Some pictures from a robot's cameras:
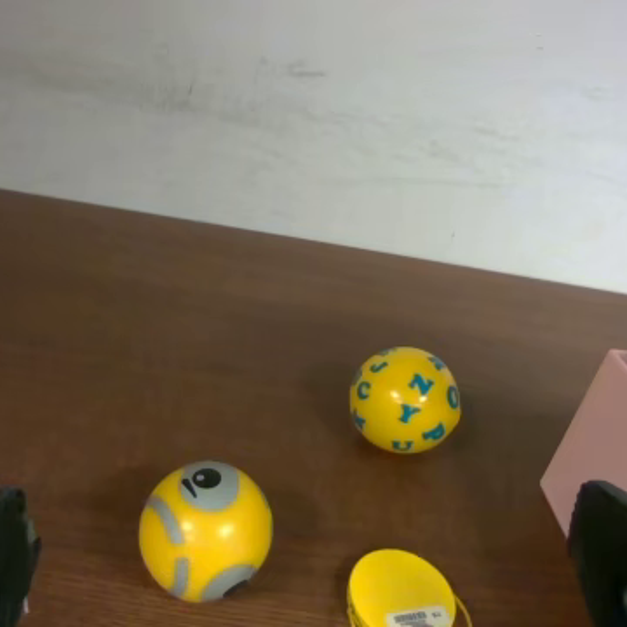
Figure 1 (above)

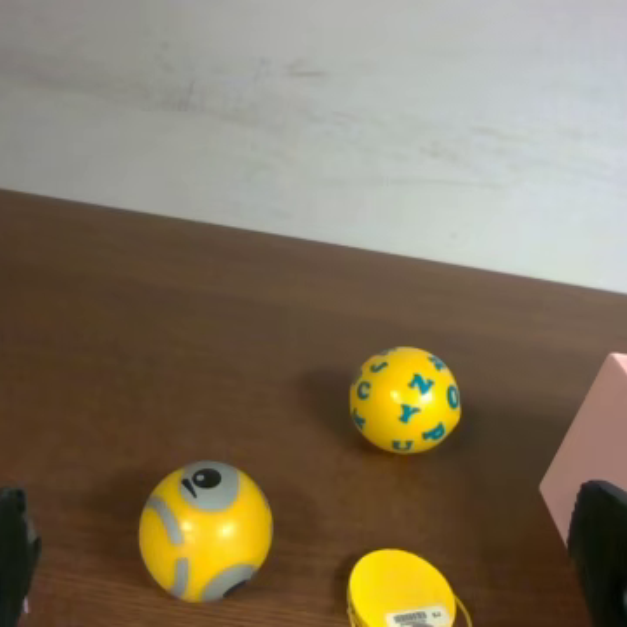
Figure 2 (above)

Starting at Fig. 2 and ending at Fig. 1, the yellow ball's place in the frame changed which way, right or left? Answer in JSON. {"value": "right"}
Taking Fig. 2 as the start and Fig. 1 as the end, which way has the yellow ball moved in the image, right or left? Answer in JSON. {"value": "right"}
